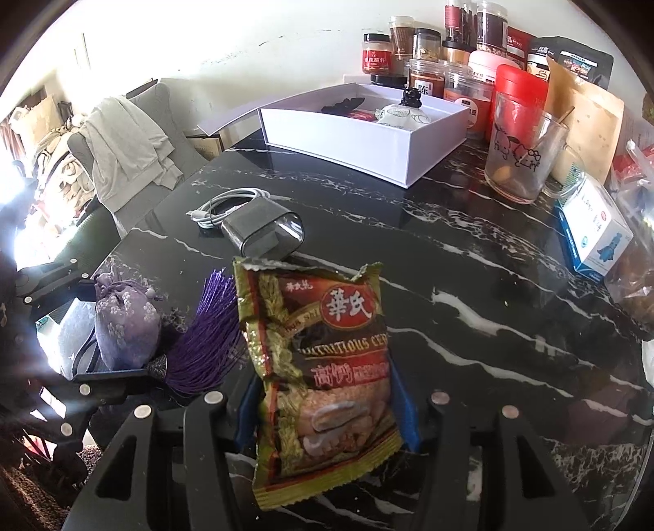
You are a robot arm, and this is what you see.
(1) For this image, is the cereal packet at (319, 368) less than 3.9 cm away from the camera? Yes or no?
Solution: No
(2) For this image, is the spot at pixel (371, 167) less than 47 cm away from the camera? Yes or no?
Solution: Yes
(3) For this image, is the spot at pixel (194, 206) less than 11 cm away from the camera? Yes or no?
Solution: No
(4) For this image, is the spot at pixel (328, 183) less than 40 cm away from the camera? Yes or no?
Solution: Yes
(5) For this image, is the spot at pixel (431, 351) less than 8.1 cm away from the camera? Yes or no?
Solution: No
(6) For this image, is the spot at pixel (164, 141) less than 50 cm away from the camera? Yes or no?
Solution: No
